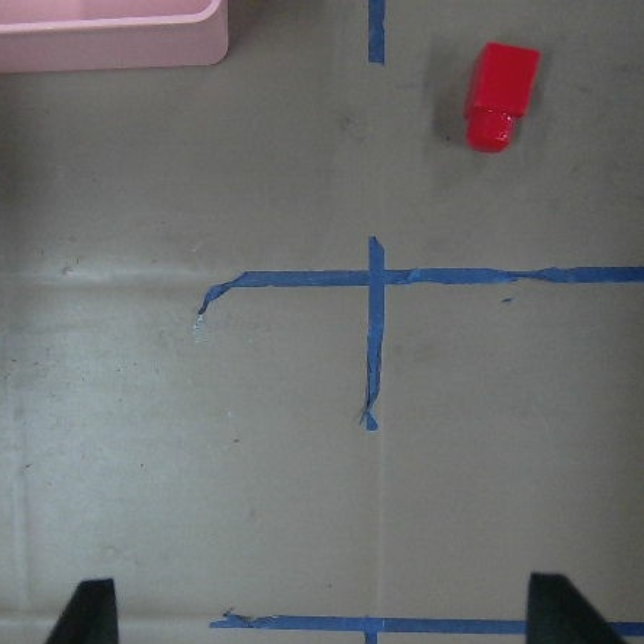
The lateral offset of the red block at pixel (x=501, y=93) from the gripper fingertips is 12.3 centimetres to the right.
For pointing at the pink box at pixel (x=21, y=51), the required shift in the wrist image is up.
In the wrist camera image, pointing straight at the red block at pixel (x=501, y=93) requires the gripper to move up.
The pink box at pixel (x=21, y=51) is positioned to the gripper's left.
